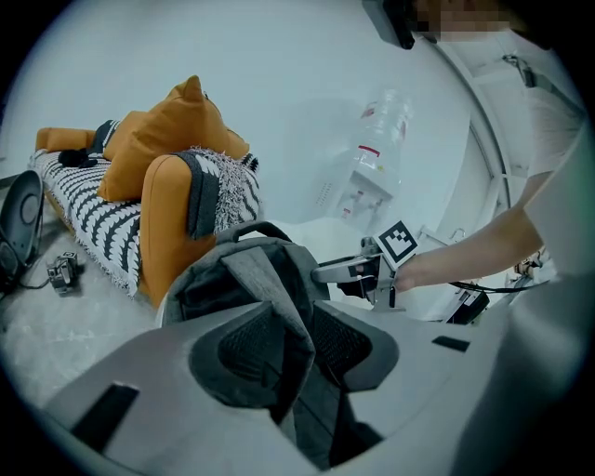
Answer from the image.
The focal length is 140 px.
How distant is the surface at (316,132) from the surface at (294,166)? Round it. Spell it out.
Twenty-six centimetres.
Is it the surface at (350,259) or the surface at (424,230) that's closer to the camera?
The surface at (350,259).
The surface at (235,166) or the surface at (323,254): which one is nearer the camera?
The surface at (235,166).
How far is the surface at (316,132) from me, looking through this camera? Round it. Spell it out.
Seventy-three centimetres.
